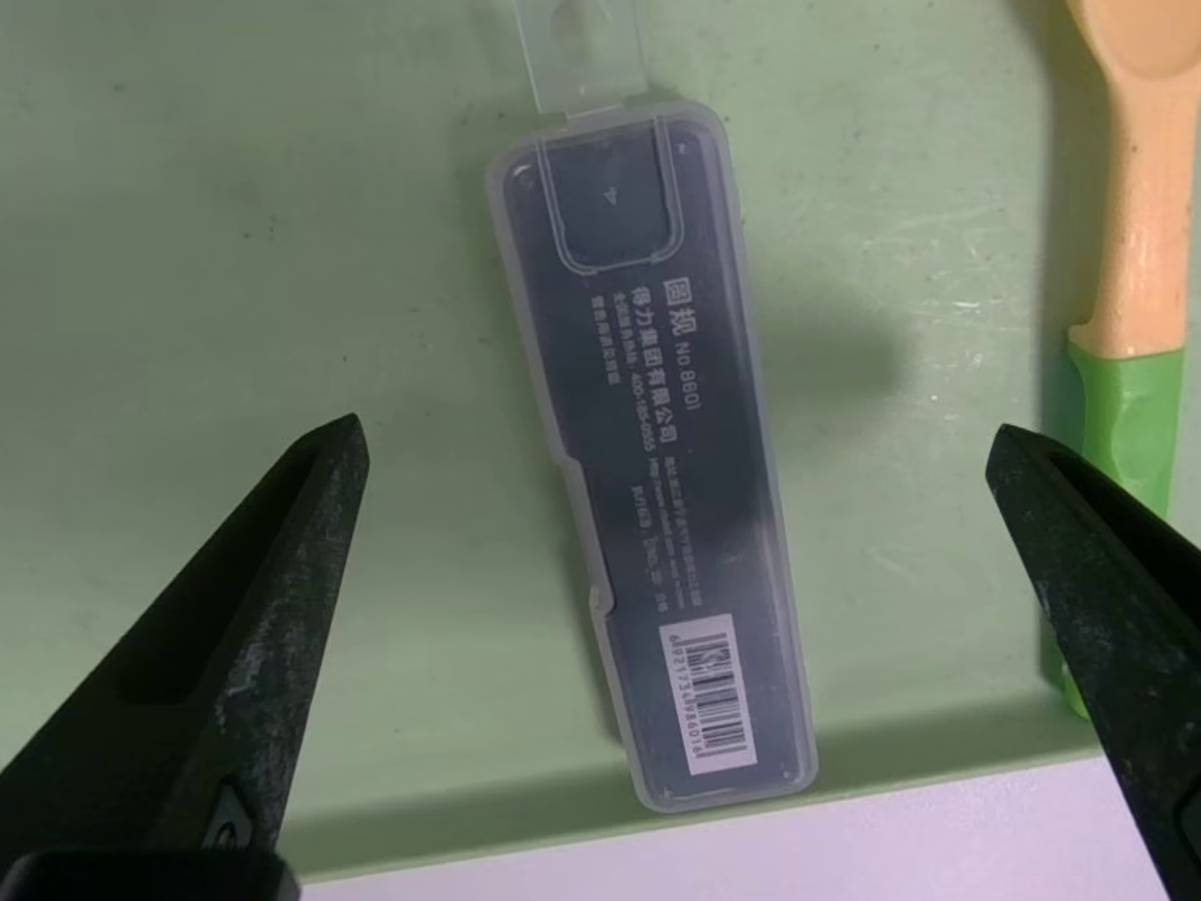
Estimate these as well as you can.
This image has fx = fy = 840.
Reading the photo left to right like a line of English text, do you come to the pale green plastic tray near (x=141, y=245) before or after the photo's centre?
before

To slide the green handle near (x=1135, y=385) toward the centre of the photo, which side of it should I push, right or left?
right

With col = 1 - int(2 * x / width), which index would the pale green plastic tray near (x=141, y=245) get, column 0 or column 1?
column 1

